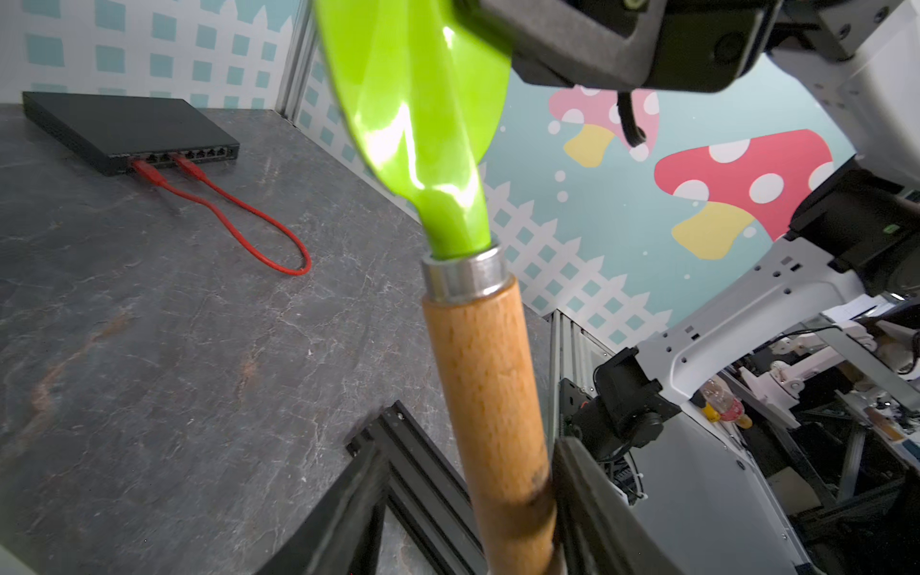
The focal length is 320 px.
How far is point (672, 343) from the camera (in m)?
0.379
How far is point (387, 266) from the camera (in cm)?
50.7
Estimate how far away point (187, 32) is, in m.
0.479
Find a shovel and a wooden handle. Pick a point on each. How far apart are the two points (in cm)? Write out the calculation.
Shovel: at (419, 68), depth ≈ 5.6 cm
Wooden handle: at (477, 332), depth ≈ 6.2 cm
Difference across the image ≈ 4.5 cm
Depth difference = 6.2 - 5.6 = 0.6 cm
Straight-line distance = √(difference across the image² + depth difference²) = √(4.5² + 0.6²) = 4.5 cm
